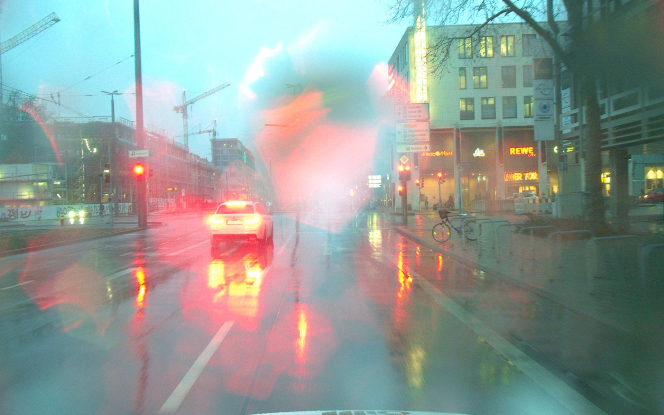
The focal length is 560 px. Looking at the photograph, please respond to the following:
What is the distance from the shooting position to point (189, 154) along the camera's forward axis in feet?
108

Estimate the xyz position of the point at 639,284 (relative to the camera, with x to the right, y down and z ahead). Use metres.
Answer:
(5.06, 1.29, 9.34)

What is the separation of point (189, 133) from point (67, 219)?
412 inches

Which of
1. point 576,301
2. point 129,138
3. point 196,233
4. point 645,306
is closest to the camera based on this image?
point 645,306

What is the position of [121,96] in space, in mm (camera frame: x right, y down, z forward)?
(-12253, -5834, 31712)

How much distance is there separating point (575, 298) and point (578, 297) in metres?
0.20

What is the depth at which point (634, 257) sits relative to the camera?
12778mm

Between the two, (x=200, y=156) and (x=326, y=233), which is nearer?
(x=200, y=156)

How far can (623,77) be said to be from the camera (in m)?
26.4

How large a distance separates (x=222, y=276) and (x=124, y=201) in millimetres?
16397

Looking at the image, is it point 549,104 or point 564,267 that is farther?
point 549,104

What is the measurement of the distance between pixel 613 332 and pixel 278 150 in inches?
2225

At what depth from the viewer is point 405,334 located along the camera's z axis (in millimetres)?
32971

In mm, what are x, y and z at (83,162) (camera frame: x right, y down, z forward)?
(-14265, -2226, 31395)

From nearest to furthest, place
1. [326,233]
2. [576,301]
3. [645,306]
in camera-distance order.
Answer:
[645,306]
[576,301]
[326,233]

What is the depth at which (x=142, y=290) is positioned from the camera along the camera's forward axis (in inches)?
1274

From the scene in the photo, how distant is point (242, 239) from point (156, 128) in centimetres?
1685

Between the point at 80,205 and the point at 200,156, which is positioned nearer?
the point at 200,156

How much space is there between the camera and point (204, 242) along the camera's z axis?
59.3 ft

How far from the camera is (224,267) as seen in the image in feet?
59.5

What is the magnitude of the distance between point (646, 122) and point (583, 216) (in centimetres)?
469

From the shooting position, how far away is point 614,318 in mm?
7306

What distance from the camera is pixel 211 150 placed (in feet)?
109
